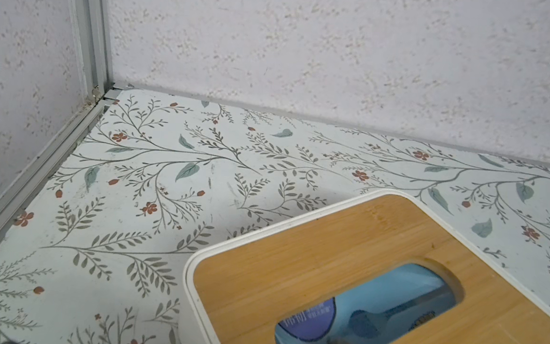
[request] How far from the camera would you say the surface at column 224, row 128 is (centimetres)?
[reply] 38.1
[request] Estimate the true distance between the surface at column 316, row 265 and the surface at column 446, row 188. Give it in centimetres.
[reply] 24.1
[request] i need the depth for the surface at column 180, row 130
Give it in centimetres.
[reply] 36.0
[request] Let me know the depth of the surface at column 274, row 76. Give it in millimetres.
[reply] 454
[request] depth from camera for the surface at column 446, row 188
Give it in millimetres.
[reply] 388
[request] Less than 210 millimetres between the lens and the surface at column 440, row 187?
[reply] no
